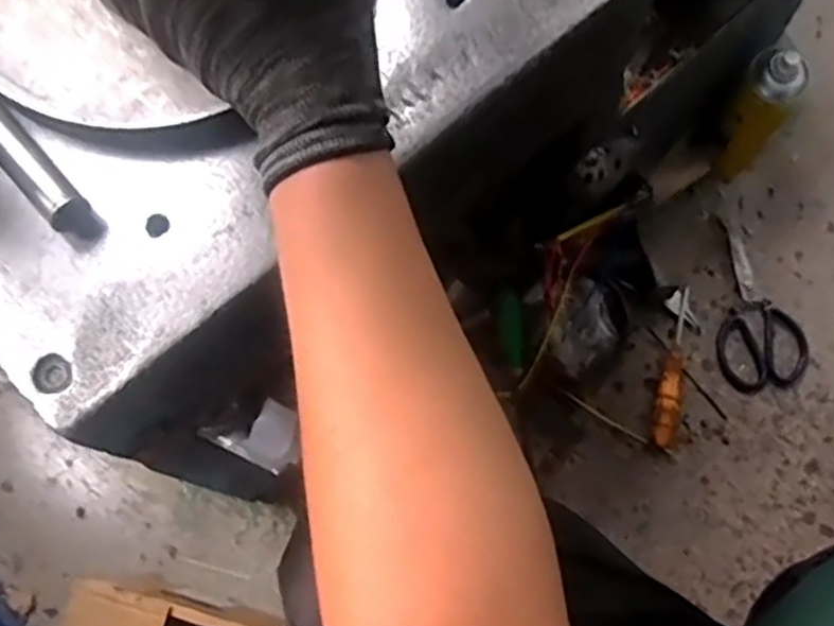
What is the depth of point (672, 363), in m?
0.85
